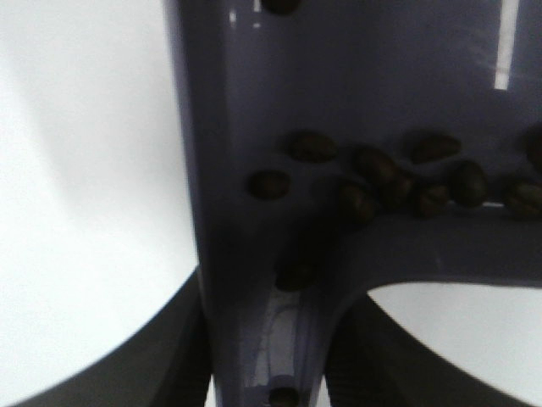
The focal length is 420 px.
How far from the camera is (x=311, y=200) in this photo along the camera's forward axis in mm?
137

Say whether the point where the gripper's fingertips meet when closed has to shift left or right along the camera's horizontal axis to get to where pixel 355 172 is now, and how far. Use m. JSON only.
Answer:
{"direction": "right", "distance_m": 0.027}

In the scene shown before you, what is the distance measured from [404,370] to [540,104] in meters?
0.093

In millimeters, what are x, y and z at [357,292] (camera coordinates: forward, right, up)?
(100, 21, -26)

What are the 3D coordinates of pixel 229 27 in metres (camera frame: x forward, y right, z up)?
(0.116, -0.011, 0.043)

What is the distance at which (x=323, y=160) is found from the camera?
0.128 metres

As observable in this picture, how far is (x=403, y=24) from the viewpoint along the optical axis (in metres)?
0.112

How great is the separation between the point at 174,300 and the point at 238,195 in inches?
1.97

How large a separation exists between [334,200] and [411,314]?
2.78 inches

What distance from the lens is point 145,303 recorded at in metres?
0.192

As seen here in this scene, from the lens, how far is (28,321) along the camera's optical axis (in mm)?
208

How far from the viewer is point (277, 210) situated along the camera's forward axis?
13.9 centimetres

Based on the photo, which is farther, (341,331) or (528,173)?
(528,173)

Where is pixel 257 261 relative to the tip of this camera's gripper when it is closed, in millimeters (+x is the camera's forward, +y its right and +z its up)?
(24, -4, 5)

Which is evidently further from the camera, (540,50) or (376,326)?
(540,50)

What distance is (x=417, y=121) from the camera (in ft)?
0.410

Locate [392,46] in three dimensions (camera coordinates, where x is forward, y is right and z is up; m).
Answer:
(0.115, 0.034, 0.038)

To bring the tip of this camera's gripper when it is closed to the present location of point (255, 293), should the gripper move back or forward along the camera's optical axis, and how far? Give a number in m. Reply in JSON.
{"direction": "forward", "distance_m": 0.028}

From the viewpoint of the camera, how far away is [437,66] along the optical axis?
0.117 meters

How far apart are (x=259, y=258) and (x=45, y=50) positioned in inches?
3.75

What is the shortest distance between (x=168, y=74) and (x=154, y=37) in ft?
0.036

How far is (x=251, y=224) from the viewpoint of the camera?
0.141m

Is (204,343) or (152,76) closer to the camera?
(204,343)

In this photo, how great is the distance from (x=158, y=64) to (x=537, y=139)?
117 millimetres

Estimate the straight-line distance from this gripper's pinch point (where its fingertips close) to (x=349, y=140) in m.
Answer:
0.052
